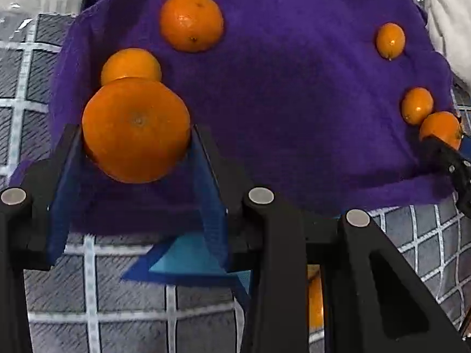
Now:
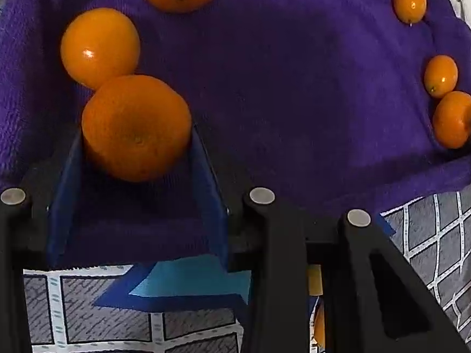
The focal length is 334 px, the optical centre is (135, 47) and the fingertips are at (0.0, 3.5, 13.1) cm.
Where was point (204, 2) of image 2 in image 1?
[212, 43]
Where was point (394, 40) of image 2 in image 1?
[375, 74]
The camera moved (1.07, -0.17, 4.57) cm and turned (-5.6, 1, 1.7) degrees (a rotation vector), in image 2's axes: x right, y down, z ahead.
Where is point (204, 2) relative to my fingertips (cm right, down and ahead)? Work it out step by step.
Match in image 1: (212, 43)
Lens distortion: small
With the camera's turn undone = (212, 43) rotated by (5.6, -1, -1.7) degrees = (206, 8)
Disparity in y = 8 − 2 = 6 px, too small to triangulate
Depth ≈ 16.0 cm
Right of the camera = (x − centre x) × depth ÷ focal length = (204 − 135) × 16.0 ÷ 334 = 3.3 cm
Down from the camera = (y − centre y) × depth ÷ focal length = (2 − 47) × 16.0 ÷ 334 = -2.2 cm
From the fingertips = (right, down, depth) − fingertips = (3.3, -2.2, 16.0) − (0.0, 3.5, 13.1) = (3.3, -5.7, 2.9) cm
Between the fingers? no
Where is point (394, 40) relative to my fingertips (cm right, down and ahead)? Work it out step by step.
Match in image 1: (375, 74)
Lens distortion: too large to triangulate
Depth ≈ 19.6 cm
Right of the camera ≈ 19.6 cm
Down from the camera ≈ -0.5 cm
From the fingertips = (right, down, depth) − fingertips = (19.6, -0.5, 19.6) − (0.0, 3.5, 13.1) = (19.6, -4.0, 6.5) cm
Between the fingers? no
